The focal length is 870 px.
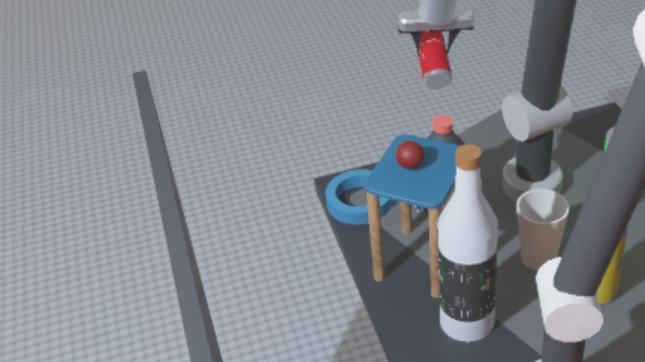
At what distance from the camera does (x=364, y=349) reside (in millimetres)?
2369

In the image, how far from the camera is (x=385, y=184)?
46.32 inches

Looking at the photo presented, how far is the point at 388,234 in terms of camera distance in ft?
4.482

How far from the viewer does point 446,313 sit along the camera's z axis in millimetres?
1175

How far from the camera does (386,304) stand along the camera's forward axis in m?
1.257

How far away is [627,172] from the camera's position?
0.828 m

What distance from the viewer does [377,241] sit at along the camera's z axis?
4.067 ft

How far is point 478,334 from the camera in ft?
3.878

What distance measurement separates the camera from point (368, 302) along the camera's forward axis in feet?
4.143
